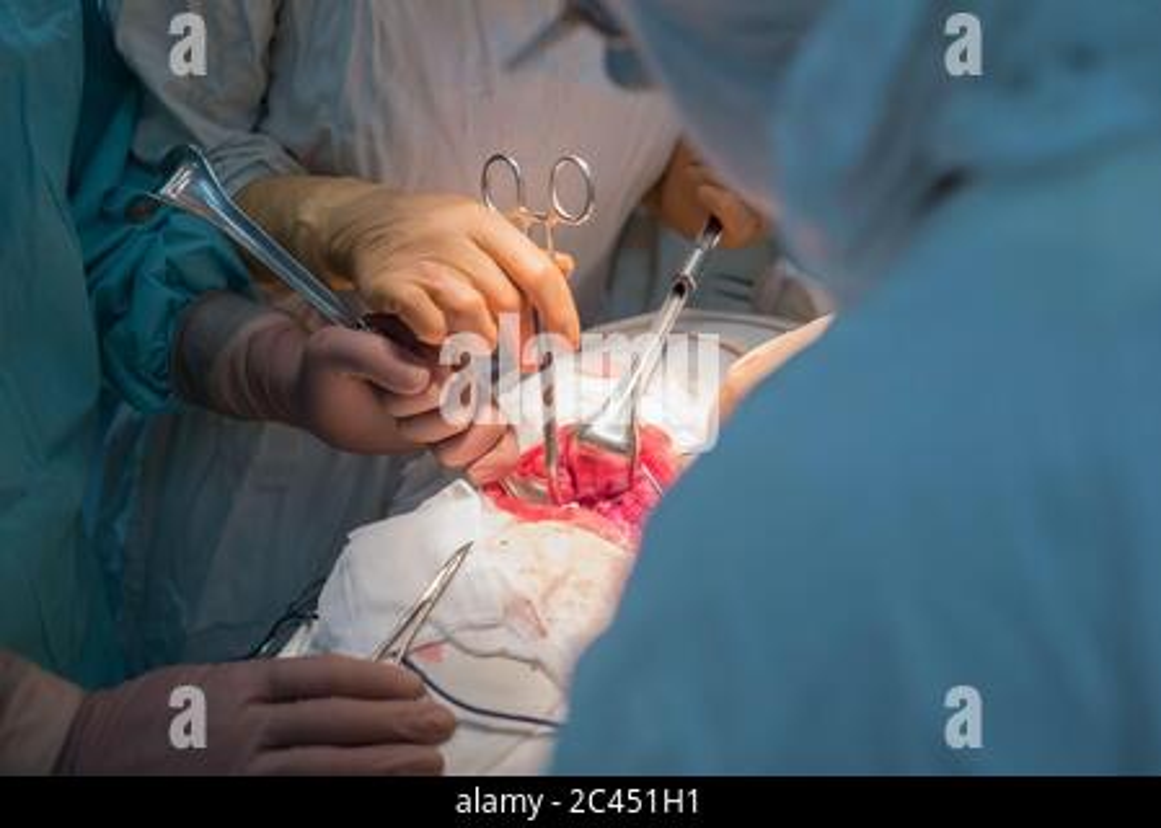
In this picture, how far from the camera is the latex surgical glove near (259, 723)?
About 102.3 centimeters.
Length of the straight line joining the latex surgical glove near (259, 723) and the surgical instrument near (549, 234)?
About 37.1 centimeters.
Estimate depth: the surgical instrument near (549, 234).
About 125.4 centimeters.
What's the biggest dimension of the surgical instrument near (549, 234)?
About 19.7 centimeters.
